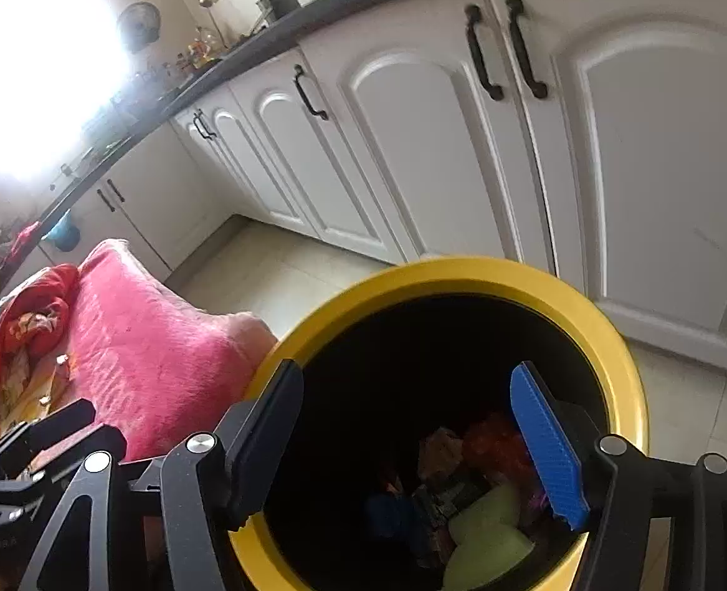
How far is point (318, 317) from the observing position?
12.38 inches

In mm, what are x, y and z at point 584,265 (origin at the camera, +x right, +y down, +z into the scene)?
(343, -43, 525)

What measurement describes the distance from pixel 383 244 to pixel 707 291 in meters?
0.743

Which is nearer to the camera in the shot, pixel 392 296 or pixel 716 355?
pixel 392 296

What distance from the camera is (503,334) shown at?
0.932 ft

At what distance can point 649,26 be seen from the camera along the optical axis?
211mm

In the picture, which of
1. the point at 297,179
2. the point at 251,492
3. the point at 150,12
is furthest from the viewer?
the point at 150,12

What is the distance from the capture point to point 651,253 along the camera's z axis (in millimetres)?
408

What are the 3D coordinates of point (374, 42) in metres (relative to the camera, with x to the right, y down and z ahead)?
(0.007, -0.371, 0.476)

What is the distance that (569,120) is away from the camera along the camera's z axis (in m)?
0.366

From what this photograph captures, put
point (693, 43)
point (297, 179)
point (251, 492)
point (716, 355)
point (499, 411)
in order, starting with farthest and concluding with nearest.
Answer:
point (297, 179)
point (716, 355)
point (499, 411)
point (693, 43)
point (251, 492)

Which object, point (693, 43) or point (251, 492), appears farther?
point (693, 43)

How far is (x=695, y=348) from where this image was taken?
1.457 feet

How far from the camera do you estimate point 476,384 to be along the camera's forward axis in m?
0.363

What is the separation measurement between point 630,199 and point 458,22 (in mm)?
307

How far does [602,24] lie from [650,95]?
0.088m

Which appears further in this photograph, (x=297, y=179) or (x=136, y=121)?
(x=136, y=121)

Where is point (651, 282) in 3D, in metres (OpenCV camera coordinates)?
(0.415, -0.013, 0.441)

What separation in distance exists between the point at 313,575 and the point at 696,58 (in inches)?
20.65

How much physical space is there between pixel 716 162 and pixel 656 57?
0.131 m

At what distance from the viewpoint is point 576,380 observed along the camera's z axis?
0.221 meters

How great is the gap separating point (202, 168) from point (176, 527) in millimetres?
1857

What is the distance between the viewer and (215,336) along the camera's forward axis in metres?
0.301
